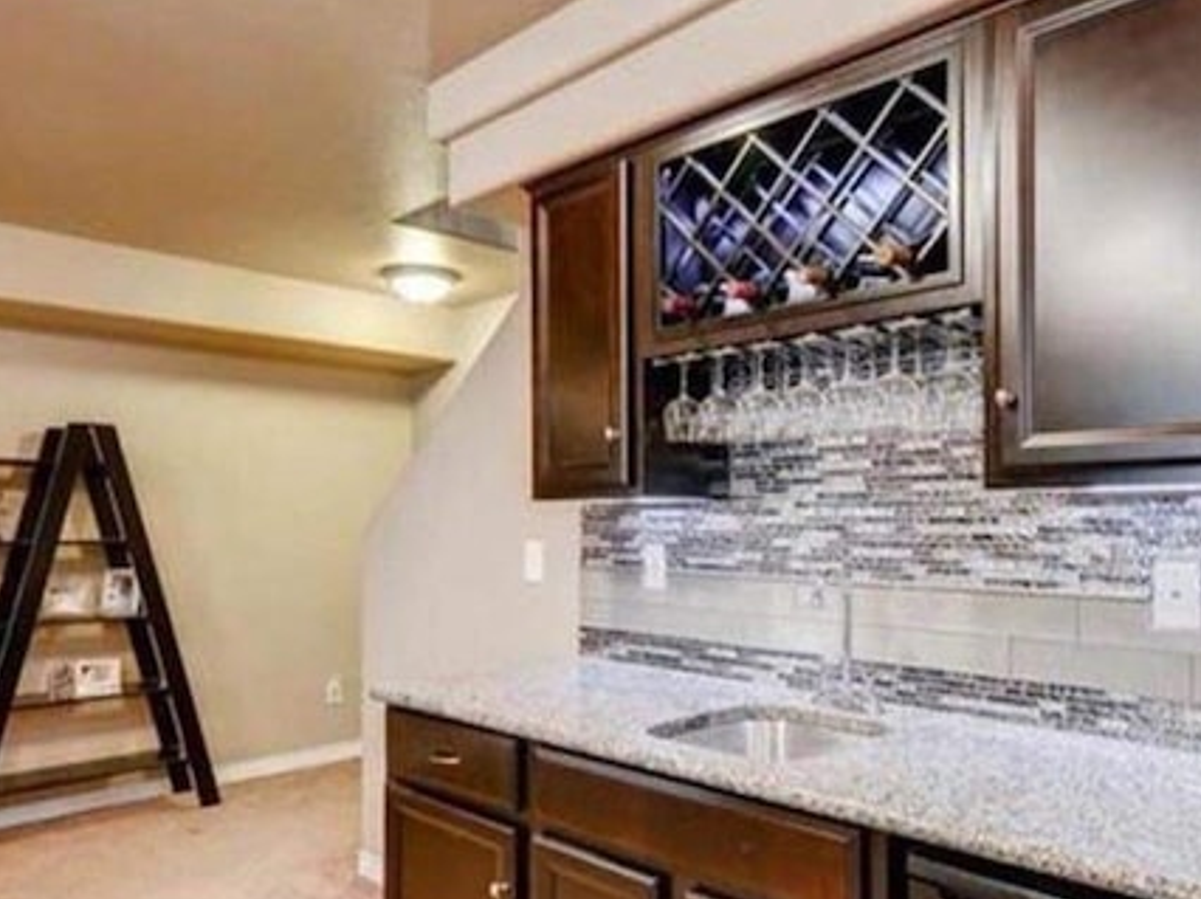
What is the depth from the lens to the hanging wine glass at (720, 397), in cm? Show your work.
Edges: (718, 350), (716, 441)
Physical span across the view ≈ 20.7 cm
Span in pixels = √((718 − 716)² + (441 − 350)²) = 91 px
Focal length ≈ 1060 px
Distance = focal length × physical span / span in pixels = 1060 × 20.7 / 91 = 241.1 cm
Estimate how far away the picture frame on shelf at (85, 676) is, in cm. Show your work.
Edges: (45, 682), (124, 676)
Physical span across the view ≈ 34.9 cm
Span in pixels = √((124 − 45)² + (682 − 676)²) = 79 px
Distance = focal length × physical span / span in pixels = 1060 × 34.9 / 79 = 468.3 cm
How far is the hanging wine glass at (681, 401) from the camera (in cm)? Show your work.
Edges: (678, 361), (677, 441)
Physical span across the view ≈ 18.5 cm
Span in pixels = √((678 − 677)² + (441 − 361)²) = 80 px
Distance = focal length × physical span / span in pixels = 1060 × 18.5 / 80 = 245.1 cm
